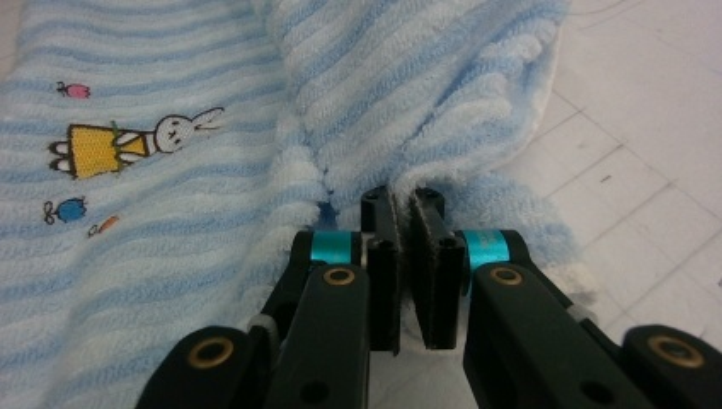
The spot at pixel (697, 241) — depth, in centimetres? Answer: Around 11.4 centimetres
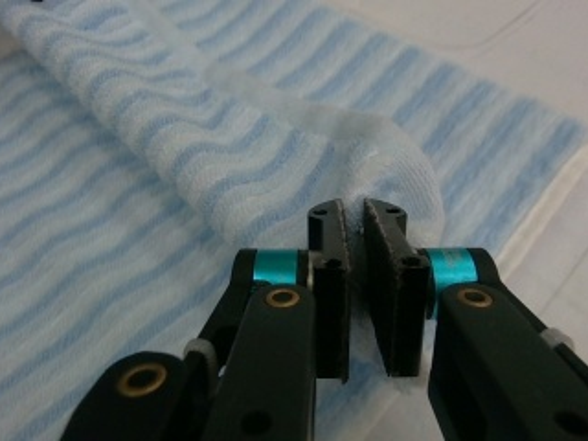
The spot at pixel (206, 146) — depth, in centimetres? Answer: Around 15.8 centimetres
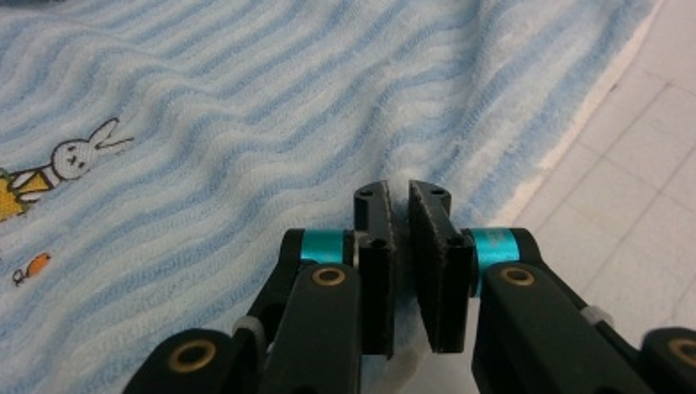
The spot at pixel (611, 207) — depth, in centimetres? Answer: Around 11.8 centimetres
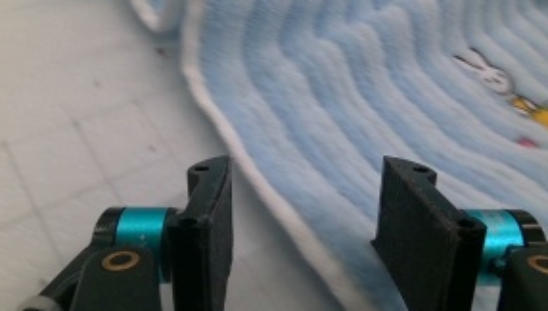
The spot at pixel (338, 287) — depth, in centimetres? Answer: Around 11.1 centimetres
